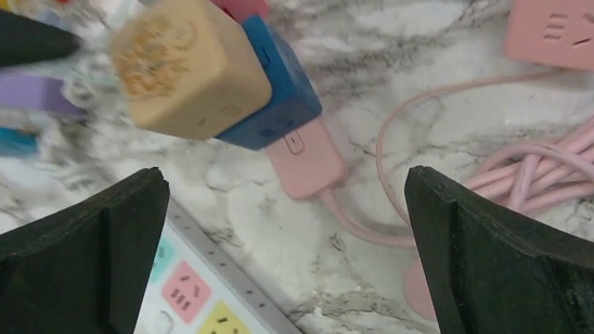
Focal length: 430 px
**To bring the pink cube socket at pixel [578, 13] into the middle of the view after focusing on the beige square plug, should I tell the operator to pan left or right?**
right

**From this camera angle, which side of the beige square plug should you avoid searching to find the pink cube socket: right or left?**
left

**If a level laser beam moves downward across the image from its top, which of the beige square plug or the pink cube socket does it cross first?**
the pink cube socket

